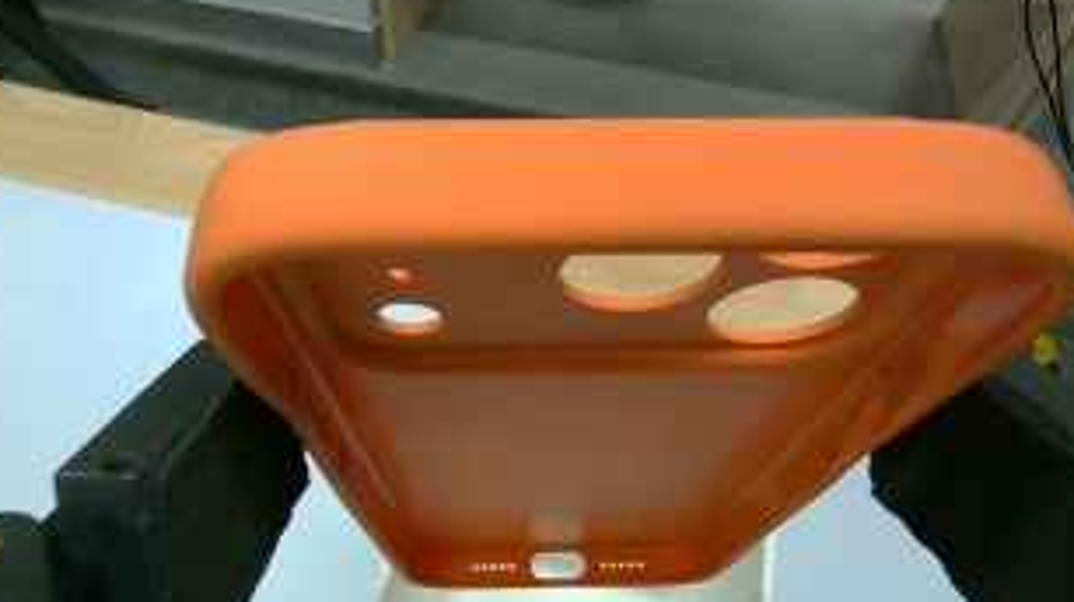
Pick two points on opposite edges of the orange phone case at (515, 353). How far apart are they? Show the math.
Physical size: about 6.6 cm
Edge pixels: (222, 353), (1009, 353)
Apparent size = 1009 - 222 = 787 px
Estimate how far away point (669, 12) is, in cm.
169.6
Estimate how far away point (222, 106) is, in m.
1.459
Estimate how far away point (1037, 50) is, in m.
1.194
